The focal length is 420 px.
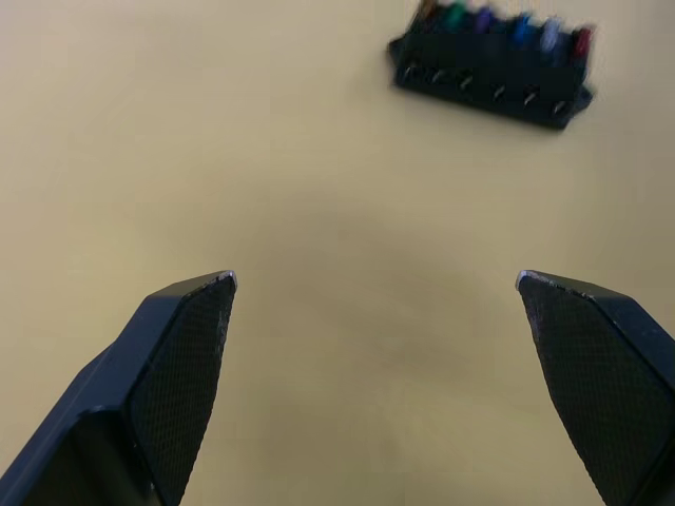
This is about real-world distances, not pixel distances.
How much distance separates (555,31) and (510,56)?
0.073 feet

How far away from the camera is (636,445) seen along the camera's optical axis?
62mm

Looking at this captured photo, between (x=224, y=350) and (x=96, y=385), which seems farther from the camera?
(x=224, y=350)

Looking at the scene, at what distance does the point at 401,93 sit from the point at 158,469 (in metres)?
0.200

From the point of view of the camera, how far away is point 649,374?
0.060 meters

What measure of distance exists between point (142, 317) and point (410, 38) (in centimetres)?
18.5

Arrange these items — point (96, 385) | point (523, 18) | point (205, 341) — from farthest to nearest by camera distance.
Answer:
point (523, 18) > point (205, 341) > point (96, 385)

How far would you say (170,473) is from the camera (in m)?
0.066

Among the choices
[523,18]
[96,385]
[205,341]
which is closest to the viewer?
[96,385]

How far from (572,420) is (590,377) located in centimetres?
1.2

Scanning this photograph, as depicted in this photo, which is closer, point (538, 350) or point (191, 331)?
point (191, 331)

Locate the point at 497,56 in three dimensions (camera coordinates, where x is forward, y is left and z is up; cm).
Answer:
(19.3, -7.5, 9.1)

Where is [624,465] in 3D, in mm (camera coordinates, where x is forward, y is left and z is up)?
(64, -45, -33)

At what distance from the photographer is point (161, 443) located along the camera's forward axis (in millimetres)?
63

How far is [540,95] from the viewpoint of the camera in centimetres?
19.6

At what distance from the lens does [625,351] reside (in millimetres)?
65

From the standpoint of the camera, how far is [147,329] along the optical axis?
66 mm

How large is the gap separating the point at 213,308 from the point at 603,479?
78 millimetres

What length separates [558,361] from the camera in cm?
8.4

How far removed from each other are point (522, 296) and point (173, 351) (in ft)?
0.265

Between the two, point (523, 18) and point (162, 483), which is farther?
point (523, 18)

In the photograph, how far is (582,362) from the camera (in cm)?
7.5

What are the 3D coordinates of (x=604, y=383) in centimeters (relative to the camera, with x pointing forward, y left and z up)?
(6.9, -4.5, -2.2)
